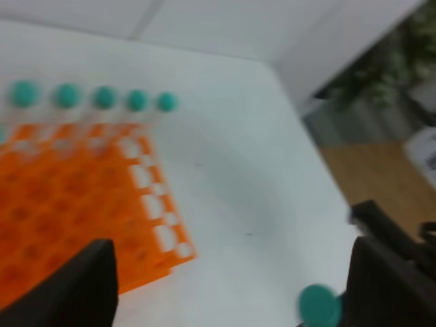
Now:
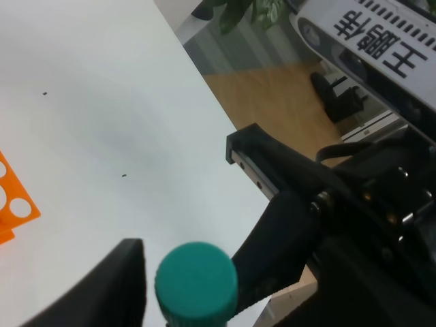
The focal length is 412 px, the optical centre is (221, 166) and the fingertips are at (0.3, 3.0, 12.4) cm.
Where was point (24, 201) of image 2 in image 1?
[188, 245]
